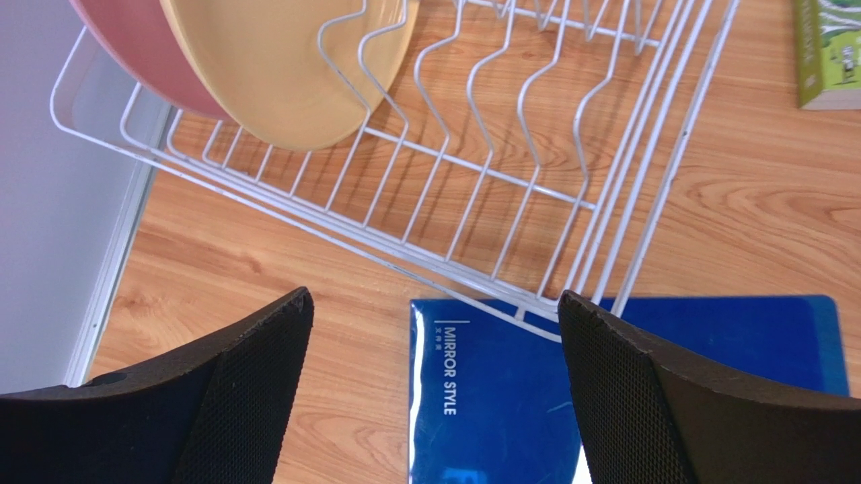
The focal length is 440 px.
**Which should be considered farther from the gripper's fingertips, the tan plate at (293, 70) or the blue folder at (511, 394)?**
tan plate

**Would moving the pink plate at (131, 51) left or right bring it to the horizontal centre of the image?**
right

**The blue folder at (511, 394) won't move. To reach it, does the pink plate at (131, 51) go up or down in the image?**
down

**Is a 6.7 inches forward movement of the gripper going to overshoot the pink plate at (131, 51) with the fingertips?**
Yes

